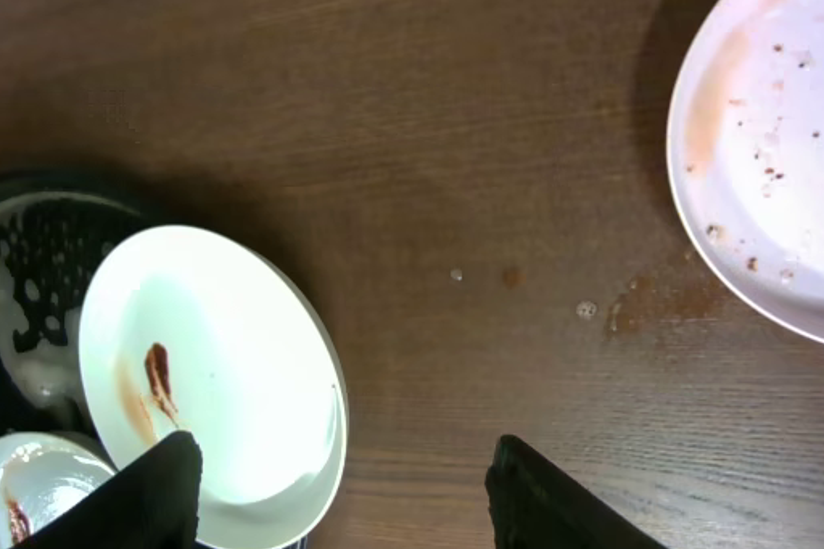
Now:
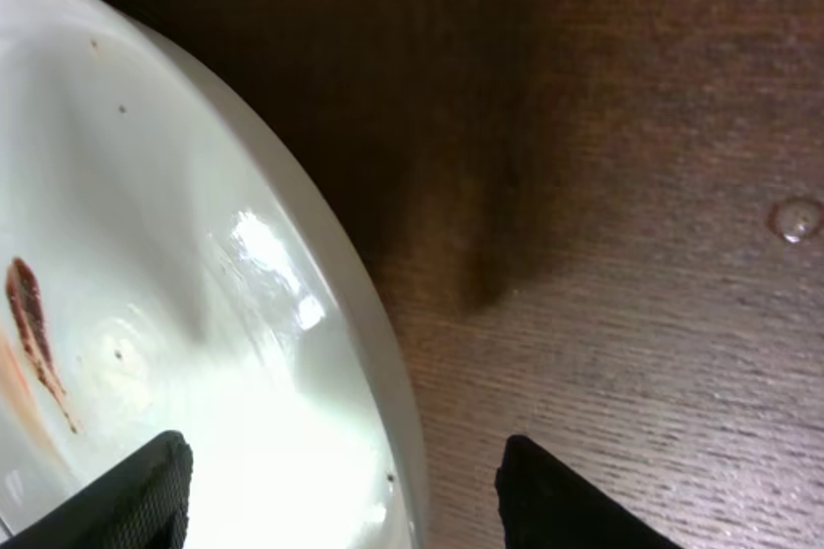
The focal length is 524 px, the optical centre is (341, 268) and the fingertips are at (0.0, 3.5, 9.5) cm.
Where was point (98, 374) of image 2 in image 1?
[198, 393]
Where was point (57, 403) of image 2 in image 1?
[170, 420]
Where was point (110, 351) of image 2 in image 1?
[207, 377]
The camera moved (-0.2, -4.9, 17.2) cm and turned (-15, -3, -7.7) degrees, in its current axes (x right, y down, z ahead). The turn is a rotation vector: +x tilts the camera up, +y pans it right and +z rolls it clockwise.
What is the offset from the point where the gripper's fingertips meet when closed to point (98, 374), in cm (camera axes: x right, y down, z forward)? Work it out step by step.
Match in image 1: (198, 393)
Lens distortion: small
With the camera's turn undone = (198, 393) rotated by (15, 3, 7.7) degrees = (224, 236)
Parallax in y = 236 - 374 = -138 px
Pixels from centre = 236 - 268 = -32 px
Depth = (focal length * move down - pixels from centre * move ahead) / parallax = (524 * (-4.9) - (-32) * 17.2) / (-138) = (-2567.6 - (-550.4)) / (-138) = -2017.2 / (-138) = 14.6 cm
Right of the camera = (x - centre x) * depth / focal length = (98 - 341) * 14.6 / 524 = -6.8 cm
Down from the camera = (y - centre y) * depth / focal length = (374 - 268) * 14.6 / 524 = 3.0 cm
Offset = (right, down, depth) - fingertips = (-6.8, 3.0, 14.6) - (0.0, 3.5, 9.5) = (-6.8, -0.5, 5.1) cm
Would closing now pinch that exact spot? no
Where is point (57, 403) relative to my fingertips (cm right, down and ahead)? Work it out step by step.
Match in image 1: (170, 420)
Lens distortion: small
With the camera's turn undone = (170, 420) rotated by (15, 3, 7.7) degrees = (196, 257)
Parallax in y = 257 - 403 = -146 px
Pixels from centre = 257 - 268 = -11 px
Depth = (focal length * move down - pixels from centre * move ahead) / parallax = (524 * (-4.9) - (-11) * 17.2) / (-146) = (-2567.6 - (-189.2)) / (-146) = -2378.4 / (-146) = 16.3 cm
Right of the camera = (x - centre x) * depth / focal length = (57 - 341) * 16.3 / 524 = -8.8 cm
Down from the camera = (y - centre y) * depth / focal length = (403 - 268) * 16.3 / 524 = 4.2 cm
Offset = (right, down, depth) - fingertips = (-8.8, 4.2, 16.3) - (0.0, 3.5, 9.5) = (-8.8, 0.7, 6.8) cm
Would closing now pinch that exact spot? no
